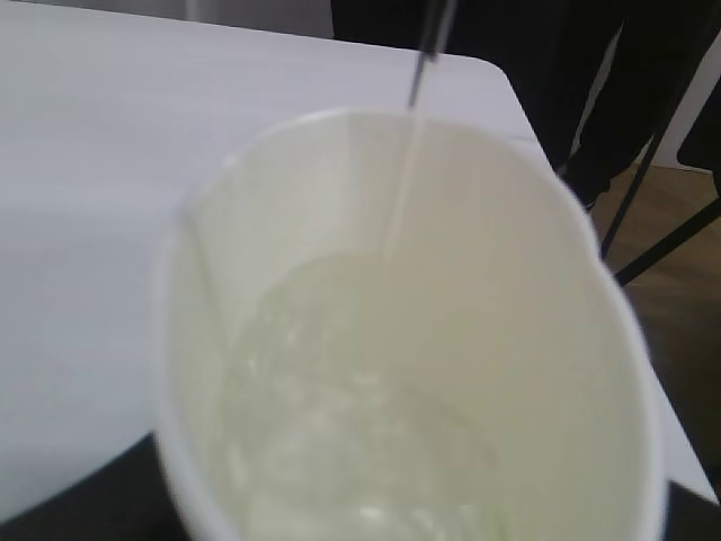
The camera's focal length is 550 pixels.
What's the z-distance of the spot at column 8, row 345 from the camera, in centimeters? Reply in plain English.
The photo places the spot at column 8, row 345 at a depth of 19.0 cm.
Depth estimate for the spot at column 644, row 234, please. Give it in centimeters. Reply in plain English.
The estimated depth of the spot at column 644, row 234 from the camera is 143.1 cm.
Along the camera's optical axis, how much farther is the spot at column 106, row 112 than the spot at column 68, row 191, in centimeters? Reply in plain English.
The additional distance from the camera to the spot at column 106, row 112, beyond the spot at column 68, row 191, is 5.7 cm.
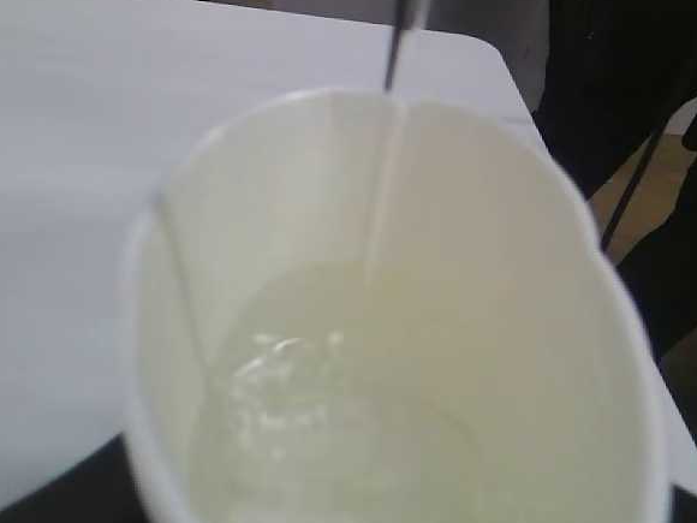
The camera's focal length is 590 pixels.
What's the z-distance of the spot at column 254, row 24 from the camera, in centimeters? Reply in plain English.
The photo places the spot at column 254, row 24 at a depth of 40.8 cm.
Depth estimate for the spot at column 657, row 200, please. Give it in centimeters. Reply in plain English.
The estimated depth of the spot at column 657, row 200 from the camera is 145.5 cm.
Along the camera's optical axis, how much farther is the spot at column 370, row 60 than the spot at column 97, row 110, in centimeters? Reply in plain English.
The additional distance from the camera to the spot at column 370, row 60, beyond the spot at column 97, row 110, is 8.8 cm.
